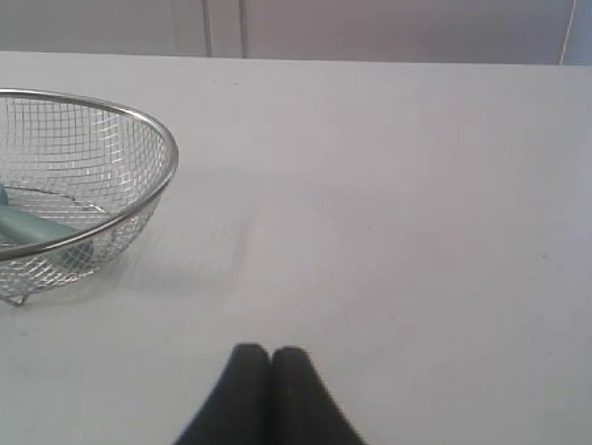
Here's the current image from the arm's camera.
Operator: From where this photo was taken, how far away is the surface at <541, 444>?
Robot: 11.6 in
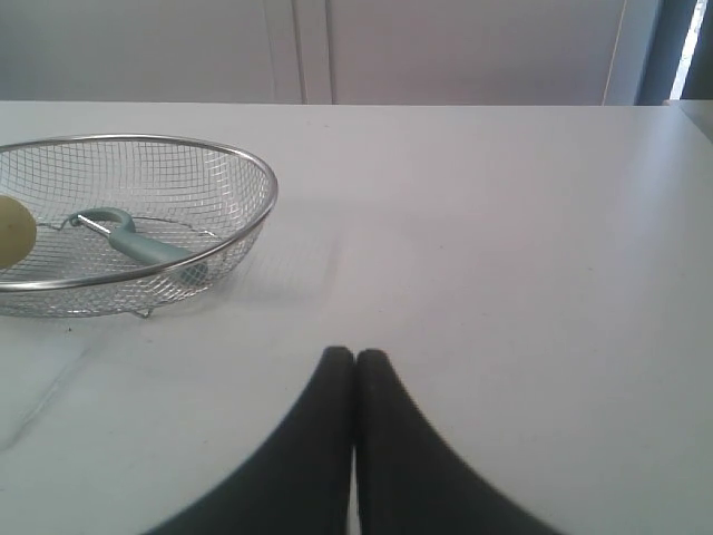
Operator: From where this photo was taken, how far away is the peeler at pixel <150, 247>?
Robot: 16.3 in
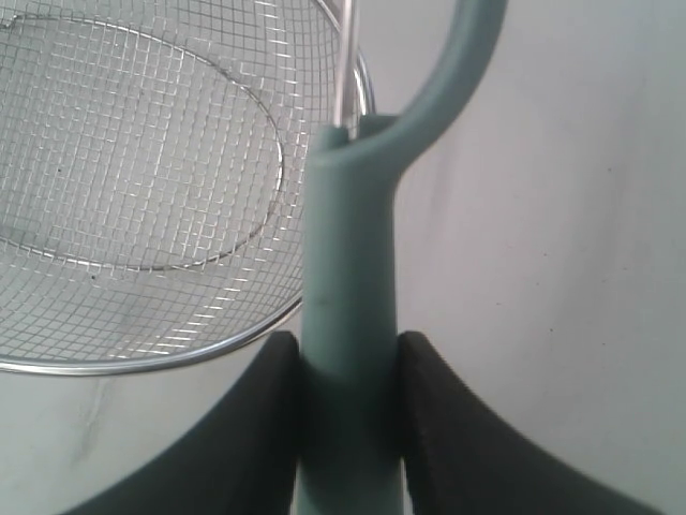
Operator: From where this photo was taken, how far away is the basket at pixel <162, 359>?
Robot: 7.9 in
